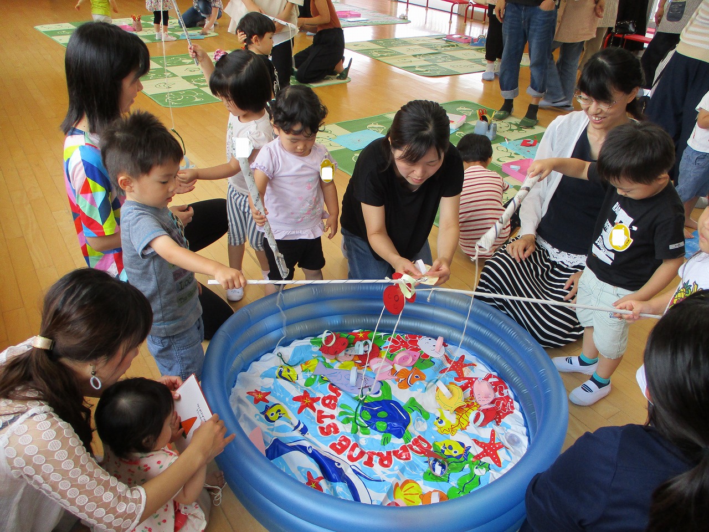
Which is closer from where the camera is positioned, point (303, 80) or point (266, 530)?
point (266, 530)

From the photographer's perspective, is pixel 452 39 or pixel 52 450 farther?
pixel 452 39

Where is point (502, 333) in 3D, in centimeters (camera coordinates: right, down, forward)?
(53, 24, 177)

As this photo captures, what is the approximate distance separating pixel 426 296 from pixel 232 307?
85 centimetres

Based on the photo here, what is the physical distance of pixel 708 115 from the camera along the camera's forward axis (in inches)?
83.0

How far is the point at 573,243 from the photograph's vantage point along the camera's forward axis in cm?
204

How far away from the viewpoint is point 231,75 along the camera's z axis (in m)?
1.75

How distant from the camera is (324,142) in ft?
11.7

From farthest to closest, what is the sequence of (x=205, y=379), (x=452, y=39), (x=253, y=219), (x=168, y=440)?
(x=452, y=39) → (x=253, y=219) → (x=205, y=379) → (x=168, y=440)

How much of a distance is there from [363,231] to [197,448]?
1.04m

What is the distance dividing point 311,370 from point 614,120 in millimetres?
1449

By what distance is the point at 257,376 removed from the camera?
1.76 metres

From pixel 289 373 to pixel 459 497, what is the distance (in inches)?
30.6

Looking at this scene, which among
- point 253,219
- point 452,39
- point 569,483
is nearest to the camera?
point 569,483

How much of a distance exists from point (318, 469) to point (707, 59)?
2.53m

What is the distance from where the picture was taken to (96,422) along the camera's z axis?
1.13 meters

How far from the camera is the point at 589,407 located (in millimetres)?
1773

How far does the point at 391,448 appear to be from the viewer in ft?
5.03

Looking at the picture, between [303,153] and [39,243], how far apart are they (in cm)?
154

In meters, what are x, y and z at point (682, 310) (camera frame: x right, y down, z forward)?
(0.50, 0.07, 0.76)

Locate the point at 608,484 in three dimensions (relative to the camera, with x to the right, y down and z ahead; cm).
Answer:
(41, 35, 79)

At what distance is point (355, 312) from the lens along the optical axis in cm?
199

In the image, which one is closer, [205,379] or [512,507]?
[512,507]
